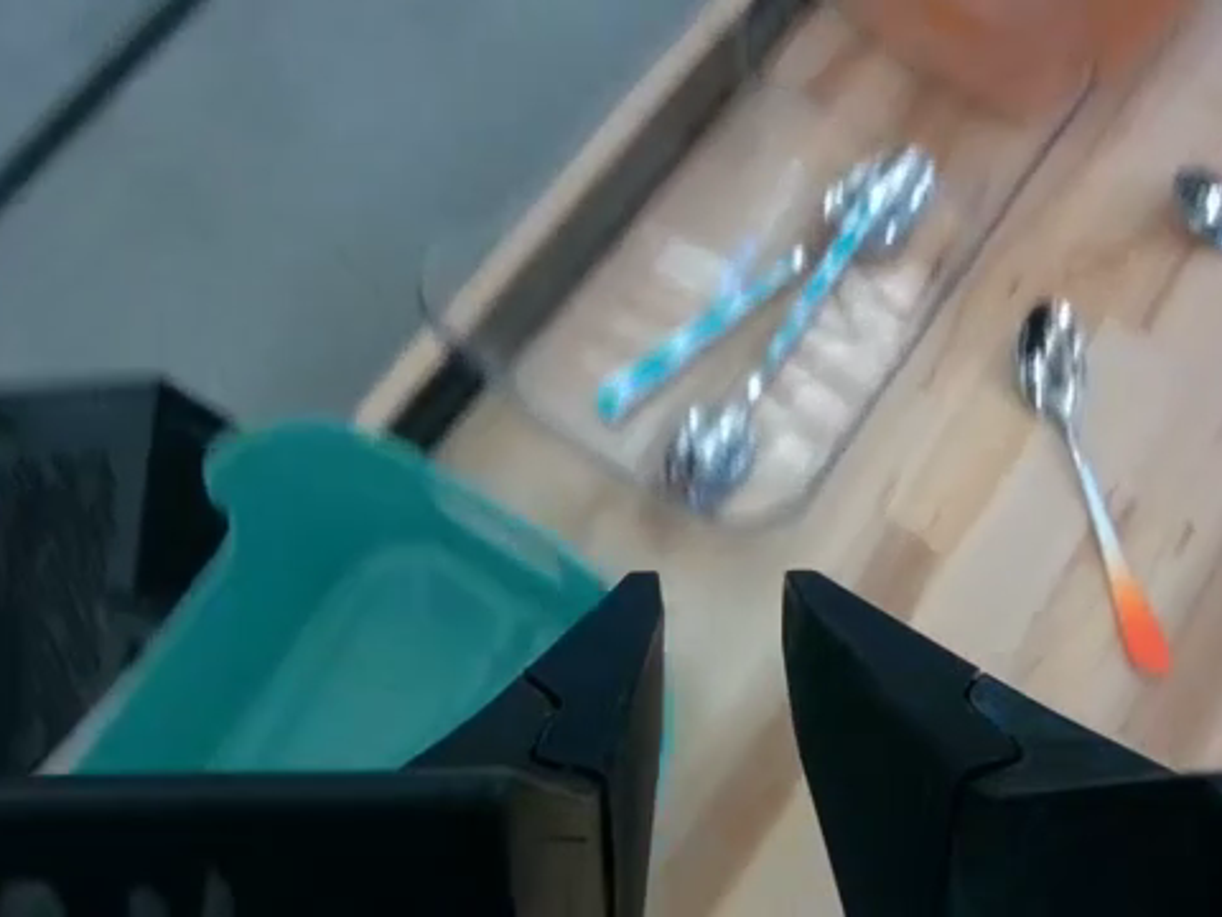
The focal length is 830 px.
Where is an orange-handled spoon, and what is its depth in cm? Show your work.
Location: (1050, 334)
Opposite edges: (1036, 305), (1136, 669)
Apparent size = √((1136 − 1036)² + (669 − 305)²) = 377 px
True size ≈ 16.7 cm
Distance from the camera = focal length × true size ÷ apparent size = 830 × 16.7 ÷ 377 = 36.8 cm
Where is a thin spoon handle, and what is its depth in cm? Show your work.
Location: (1134, 612)
Opposite edges: (1075, 433), (1156, 677)
Apparent size = √((1156 − 1075)² + (677 − 433)²) = 257 px
True size ≈ 11.2 cm
Distance from the camera = focal length × true size ÷ apparent size = 830 × 11.2 ÷ 257 = 36.2 cm
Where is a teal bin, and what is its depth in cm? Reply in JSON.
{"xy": [380, 597], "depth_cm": 37.7}
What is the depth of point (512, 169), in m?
1.39
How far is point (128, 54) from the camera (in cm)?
149.5
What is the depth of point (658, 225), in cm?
42.5
